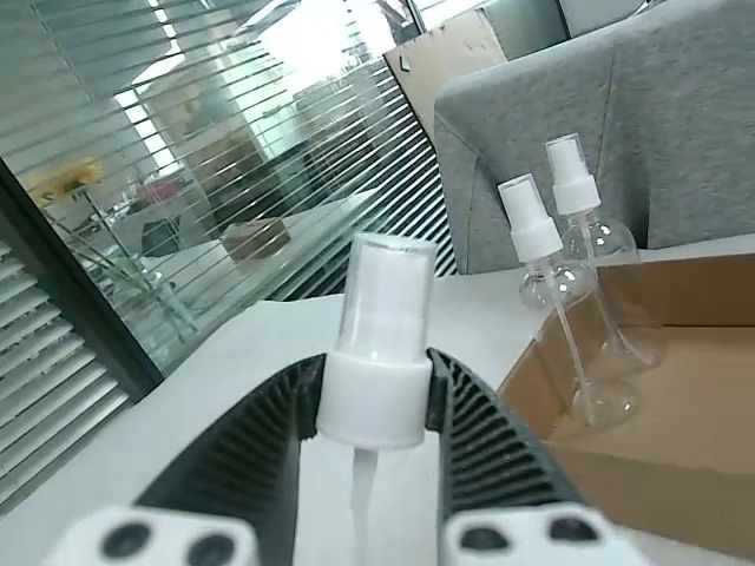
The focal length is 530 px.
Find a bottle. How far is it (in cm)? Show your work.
Pixel: (559, 285)
Endpoints: (538, 311), (597, 290)
Span in pixels = sqrt((597 - 538)^2 + (311 - 290)^2) = 63 px
Real span: about 3.2 cm
Depth = focal length * real span / span in pixels = 530 * 3.2 / 63 = 26.9 cm
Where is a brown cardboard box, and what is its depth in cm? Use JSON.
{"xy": [669, 474], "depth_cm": 21.1}
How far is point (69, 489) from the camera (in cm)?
52.7
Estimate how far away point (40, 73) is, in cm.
66.2
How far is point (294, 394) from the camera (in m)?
0.109
